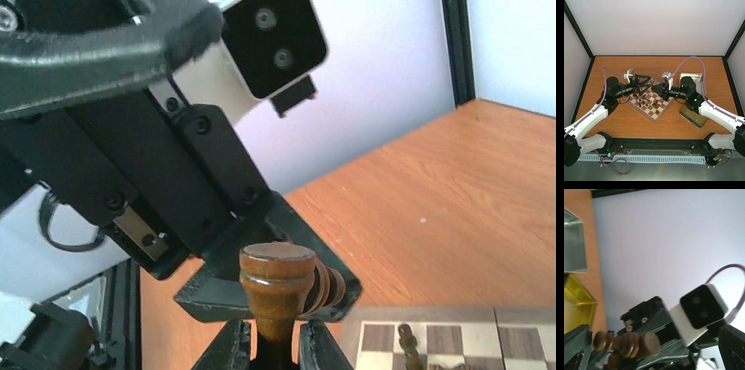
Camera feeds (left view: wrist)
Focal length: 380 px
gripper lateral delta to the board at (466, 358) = Right by 6.4 in
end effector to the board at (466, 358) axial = 6.1 in
